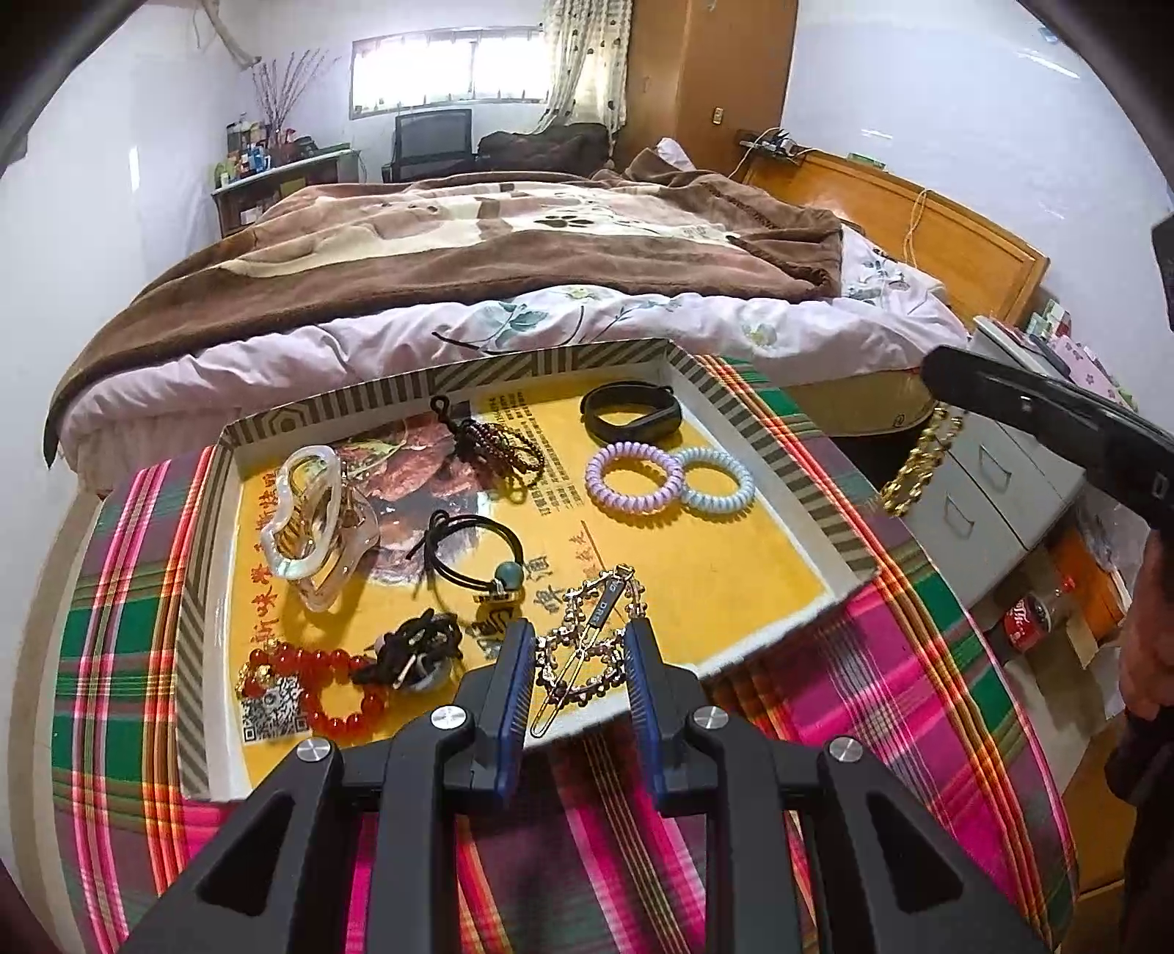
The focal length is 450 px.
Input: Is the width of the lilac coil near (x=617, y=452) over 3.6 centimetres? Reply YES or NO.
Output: YES
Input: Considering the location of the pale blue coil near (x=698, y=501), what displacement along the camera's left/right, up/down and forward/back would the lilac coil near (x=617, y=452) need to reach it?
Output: right 4.4 centimetres; down 2.9 centimetres; back 1.7 centimetres
